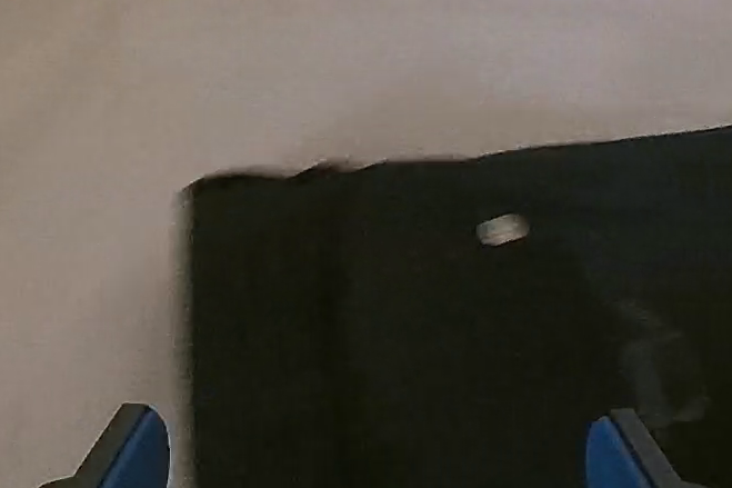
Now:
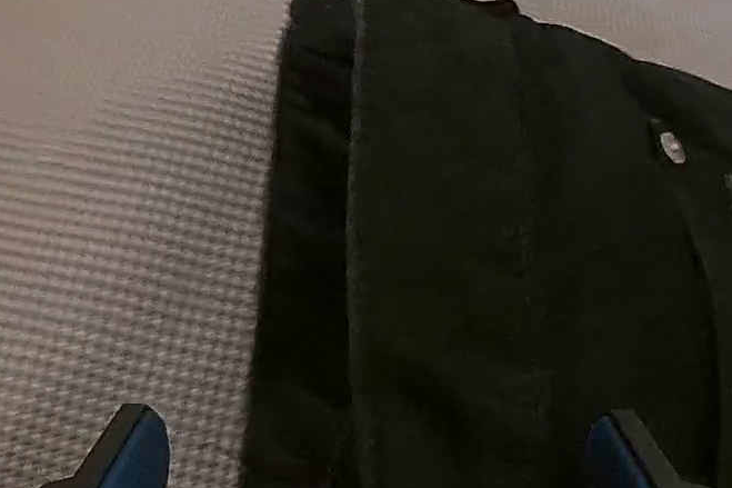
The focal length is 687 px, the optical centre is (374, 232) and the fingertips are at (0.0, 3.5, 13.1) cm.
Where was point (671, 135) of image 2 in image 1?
[508, 216]
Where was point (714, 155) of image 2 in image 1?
[571, 216]
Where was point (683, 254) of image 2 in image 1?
[523, 326]
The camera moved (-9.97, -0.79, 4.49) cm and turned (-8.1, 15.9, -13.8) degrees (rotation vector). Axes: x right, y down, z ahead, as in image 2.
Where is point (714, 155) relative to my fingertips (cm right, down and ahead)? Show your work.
In image 1: (571, 216)
Lens distortion: too large to triangulate
Depth by eye ≈ 18.8 cm
Right of the camera ≈ 10.3 cm
Down from the camera ≈ -2.3 cm
From the fingertips = (right, down, depth) - fingertips = (10.3, -2.3, 18.8) - (0.0, 3.5, 13.1) = (10.3, -5.8, 5.7) cm
Between the fingers? no
